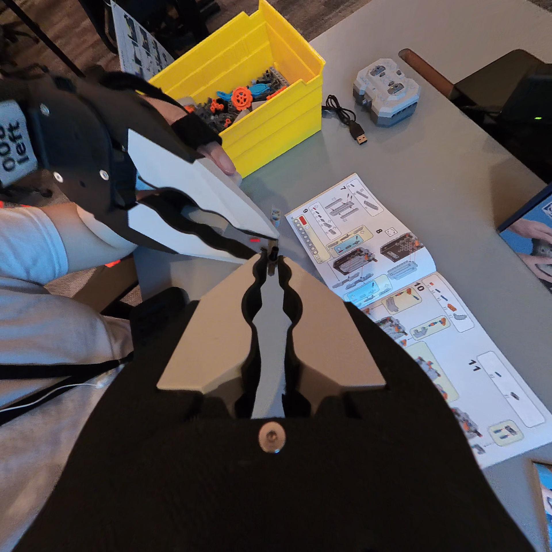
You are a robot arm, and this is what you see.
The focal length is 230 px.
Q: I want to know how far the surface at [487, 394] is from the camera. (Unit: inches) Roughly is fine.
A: That's 9 inches.
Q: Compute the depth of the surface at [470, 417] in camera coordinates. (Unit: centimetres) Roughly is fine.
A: Its depth is about 24 centimetres.
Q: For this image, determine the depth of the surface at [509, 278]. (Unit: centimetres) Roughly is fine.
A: Approximately 26 centimetres.
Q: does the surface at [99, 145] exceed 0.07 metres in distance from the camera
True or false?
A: True
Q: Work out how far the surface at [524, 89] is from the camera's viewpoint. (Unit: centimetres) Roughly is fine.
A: That's 27 centimetres.
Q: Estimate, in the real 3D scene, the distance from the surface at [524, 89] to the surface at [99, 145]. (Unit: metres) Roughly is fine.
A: Looks like 0.44 metres.
